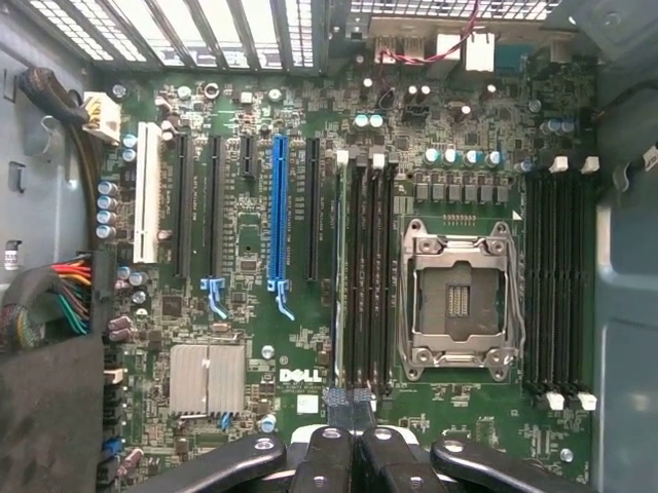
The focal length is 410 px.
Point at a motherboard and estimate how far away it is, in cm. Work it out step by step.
Position in the image: (316, 235)
Edges: (117, 273), (540, 270)
Size in pixels = √((540 - 117)² + (273 - 270)²) = 423 px
Real size ≈ 26.9 cm
Depth = focal length × real size / size in pixels = 410 × 26.9 / 423 = 26.1 cm
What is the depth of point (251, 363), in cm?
25.9
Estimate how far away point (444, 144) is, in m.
0.266
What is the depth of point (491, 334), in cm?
26.1
